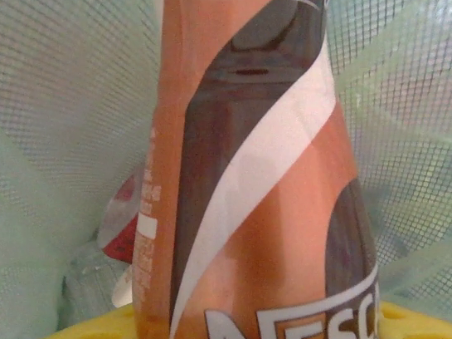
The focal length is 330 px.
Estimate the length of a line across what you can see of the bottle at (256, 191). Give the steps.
True size ≈ 4.4 cm
Edges: (142, 191), (359, 191)
Apparent size = 359 - 142 = 217 px
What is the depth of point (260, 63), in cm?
6.0
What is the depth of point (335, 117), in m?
0.064
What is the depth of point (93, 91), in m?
0.155
